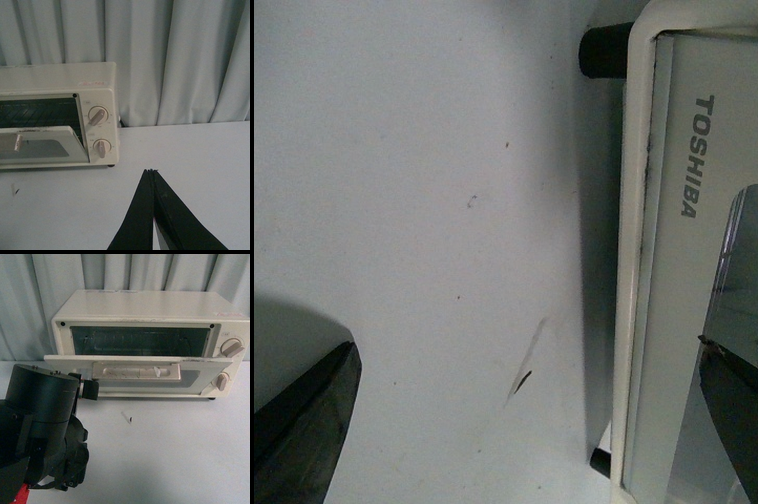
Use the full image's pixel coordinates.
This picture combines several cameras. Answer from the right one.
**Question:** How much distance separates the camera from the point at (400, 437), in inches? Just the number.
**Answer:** 4.8

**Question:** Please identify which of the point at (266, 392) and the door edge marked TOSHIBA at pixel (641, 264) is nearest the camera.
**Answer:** point at (266, 392)

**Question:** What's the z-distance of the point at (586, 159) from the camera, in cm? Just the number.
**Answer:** 18.6

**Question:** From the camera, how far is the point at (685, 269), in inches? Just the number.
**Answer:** 6.3

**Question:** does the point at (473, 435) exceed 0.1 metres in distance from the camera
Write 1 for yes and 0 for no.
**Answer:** 1

